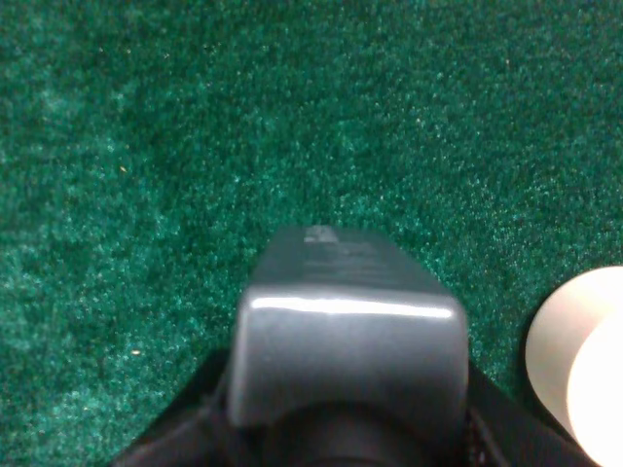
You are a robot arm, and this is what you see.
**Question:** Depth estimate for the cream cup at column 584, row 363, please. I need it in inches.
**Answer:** approx. 6.1 in

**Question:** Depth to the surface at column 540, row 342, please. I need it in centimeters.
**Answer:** approx. 17.8 cm

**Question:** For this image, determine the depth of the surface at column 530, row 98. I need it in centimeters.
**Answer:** approx. 18.1 cm

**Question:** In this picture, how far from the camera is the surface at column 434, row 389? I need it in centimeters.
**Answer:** approx. 8.9 cm

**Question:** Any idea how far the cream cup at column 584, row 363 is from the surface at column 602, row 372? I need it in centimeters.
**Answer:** approx. 0.5 cm

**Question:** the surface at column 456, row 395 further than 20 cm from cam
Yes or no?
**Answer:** no

